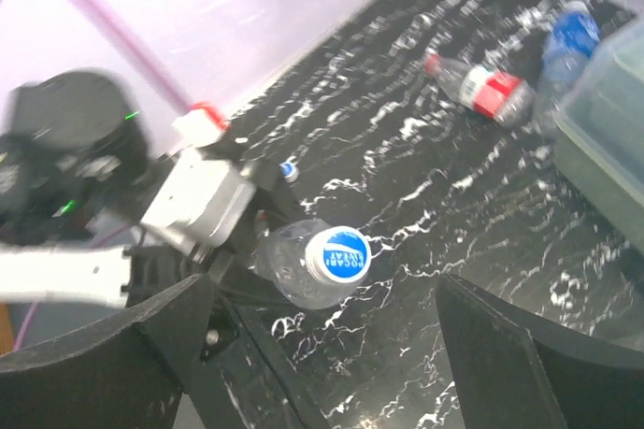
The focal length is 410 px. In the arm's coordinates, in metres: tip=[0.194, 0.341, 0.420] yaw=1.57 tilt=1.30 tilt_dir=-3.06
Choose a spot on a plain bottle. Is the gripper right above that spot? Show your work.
Plain bottle: at (312, 257)
Going straight down, the gripper lands at: (417, 369)
Gap right in the picture ~ -0.022 m
Gap up in the picture ~ 0.030 m
Picture right, in the arm's axes = (cos(yaw), sin(yaw)) = (cos(1.57), sin(1.57)) = (0.001, 1.000)
Picture up, in the arm's axes = (-sin(yaw), cos(yaw)) = (-1.000, 0.001)
Move = gap right * picture right + gap up * picture up = -0.022 * (0.001, 1.000) + 0.030 * (-1.000, 0.001) = (-0.030, -0.022) m
Target = tip + move = (0.194, 0.341) + (-0.030, -0.022) = (0.164, 0.319) m
Length of the move = sqrt((-0.030)**2 + (-0.022)**2) = 0.037 m
Lined up (within 0.02 m)? 0.037 >= 0.02, so no
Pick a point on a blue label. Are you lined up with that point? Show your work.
Blue label: at (346, 257)
Going straight down, the gripper lands at: (417, 369)
Gap right in the picture ~ -0.003 m
Gap up in the picture ~ 0.027 m
Picture right, in the arm's axes = (cos(yaw), sin(yaw)) = (cos(1.57), sin(1.57)) = (0.001, 1.000)
Picture up, in the arm's axes = (-sin(yaw), cos(yaw)) = (-1.000, 0.001)
Move = gap right * picture right + gap up * picture up = -0.003 * (0.001, 1.000) + 0.027 * (-1.000, 0.001) = (-0.027, -0.003) m
Target = tip + move = (0.194, 0.341) + (-0.027, -0.003) = (0.167, 0.338) m
Length of the move = sqrt((-0.027)**2 + (-0.003)**2) = 0.027 m
Lined up (within 0.02 m)? 0.027 >= 0.02, so no
